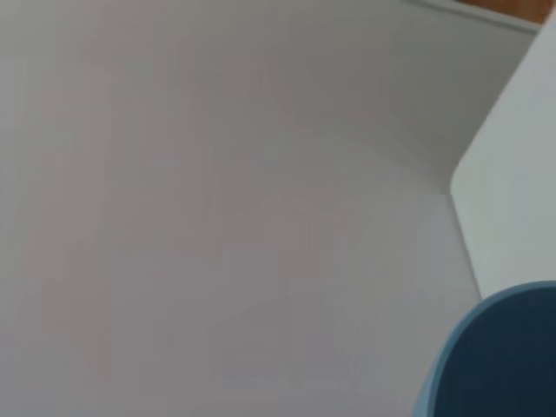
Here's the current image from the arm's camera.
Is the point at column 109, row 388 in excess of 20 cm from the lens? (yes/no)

yes

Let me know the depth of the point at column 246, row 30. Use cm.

Roughly 98 cm.

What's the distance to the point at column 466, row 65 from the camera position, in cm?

That's 106 cm.

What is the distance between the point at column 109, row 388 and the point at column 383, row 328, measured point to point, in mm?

Estimated: 264 mm.

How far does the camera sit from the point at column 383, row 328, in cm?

I'd say 53 cm.

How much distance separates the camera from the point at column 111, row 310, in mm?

Roughly 487 mm.

